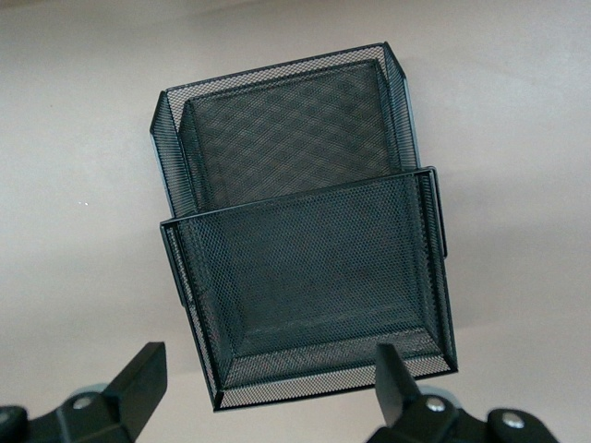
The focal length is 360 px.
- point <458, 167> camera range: 45.4 cm.
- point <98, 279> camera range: 49.7 cm.
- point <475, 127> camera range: 44.5 cm.
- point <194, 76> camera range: 44.6 cm.
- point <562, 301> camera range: 47.9 cm.
